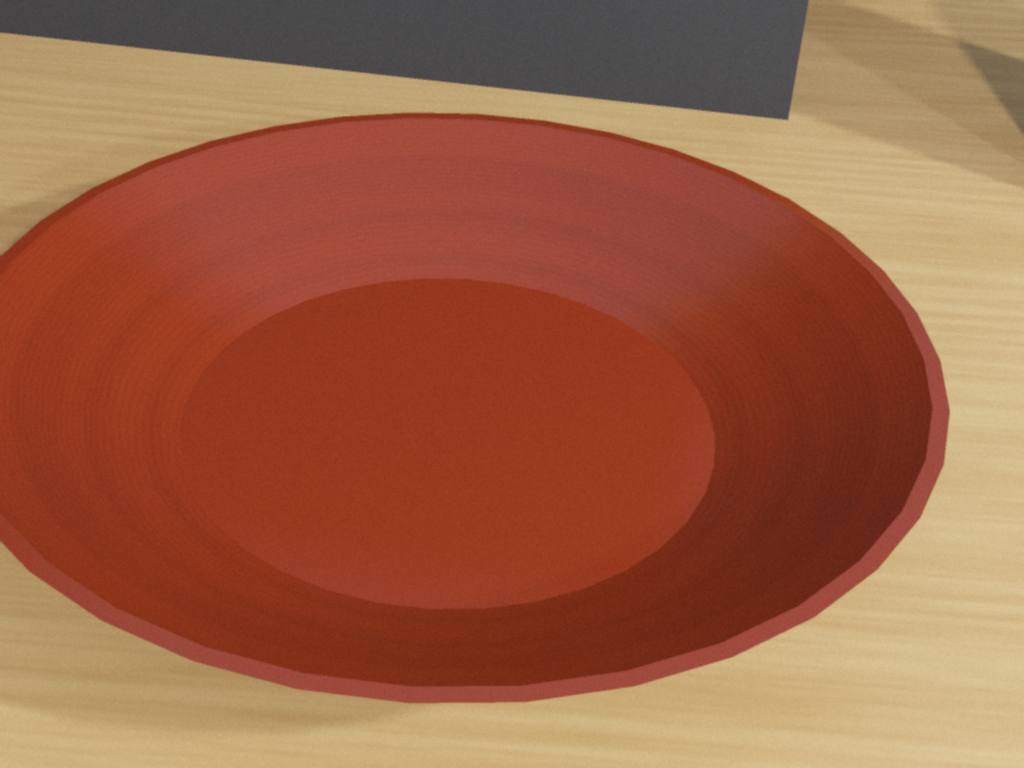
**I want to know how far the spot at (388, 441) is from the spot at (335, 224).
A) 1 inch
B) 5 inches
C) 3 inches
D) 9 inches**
C) 3 inches

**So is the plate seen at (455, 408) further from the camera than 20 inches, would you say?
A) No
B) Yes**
A) No

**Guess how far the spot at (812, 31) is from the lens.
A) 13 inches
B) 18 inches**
B) 18 inches

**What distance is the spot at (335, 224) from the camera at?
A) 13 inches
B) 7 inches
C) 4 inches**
A) 13 inches

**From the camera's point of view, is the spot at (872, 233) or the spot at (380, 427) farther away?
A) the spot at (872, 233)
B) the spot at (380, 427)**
A) the spot at (872, 233)

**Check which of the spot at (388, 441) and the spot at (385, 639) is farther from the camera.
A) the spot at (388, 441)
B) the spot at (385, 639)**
A) the spot at (388, 441)

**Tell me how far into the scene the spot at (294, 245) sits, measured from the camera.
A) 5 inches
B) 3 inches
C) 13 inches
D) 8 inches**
C) 13 inches

